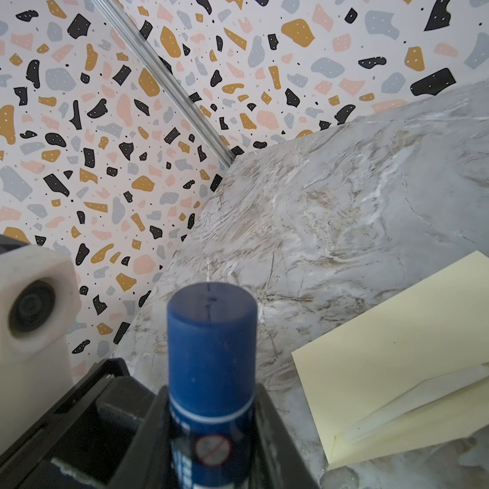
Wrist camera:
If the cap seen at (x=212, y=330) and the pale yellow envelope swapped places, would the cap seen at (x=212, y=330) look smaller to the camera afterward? Yes
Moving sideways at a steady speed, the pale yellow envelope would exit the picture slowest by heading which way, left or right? Left
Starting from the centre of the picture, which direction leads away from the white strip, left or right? Left
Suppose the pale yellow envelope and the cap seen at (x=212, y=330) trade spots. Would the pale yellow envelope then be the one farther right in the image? No
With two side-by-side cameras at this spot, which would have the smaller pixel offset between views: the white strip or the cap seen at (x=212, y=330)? The white strip
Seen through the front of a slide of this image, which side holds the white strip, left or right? Right
